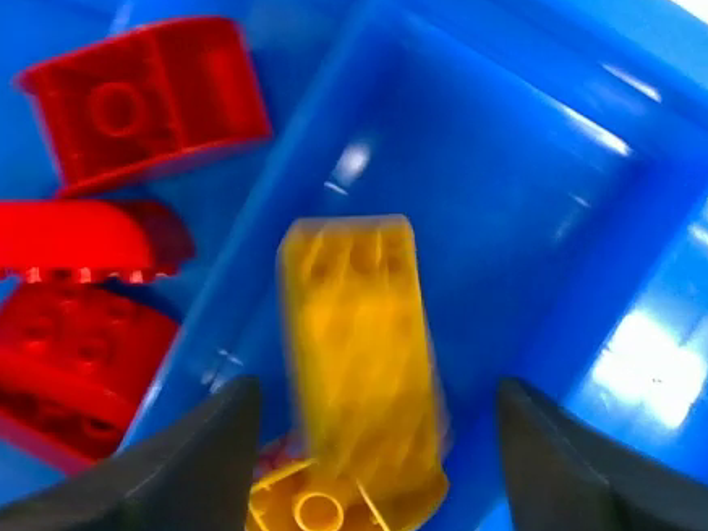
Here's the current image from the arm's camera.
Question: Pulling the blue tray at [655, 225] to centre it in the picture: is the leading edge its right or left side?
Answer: left

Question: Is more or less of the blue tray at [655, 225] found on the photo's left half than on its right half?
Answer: less

